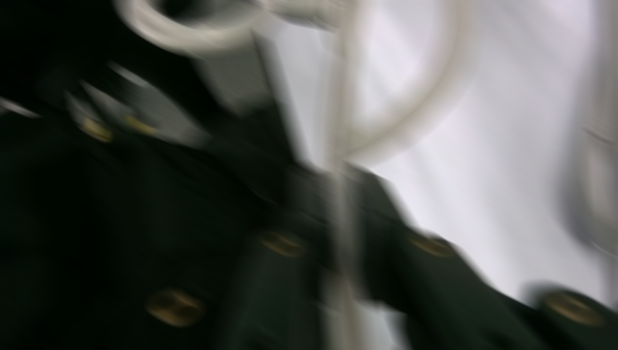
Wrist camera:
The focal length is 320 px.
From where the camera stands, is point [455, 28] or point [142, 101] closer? point [455, 28]
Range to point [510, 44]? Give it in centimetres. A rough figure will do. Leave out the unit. 23
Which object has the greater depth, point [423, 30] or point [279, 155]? point [279, 155]
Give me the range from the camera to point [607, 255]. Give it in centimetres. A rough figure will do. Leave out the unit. 17
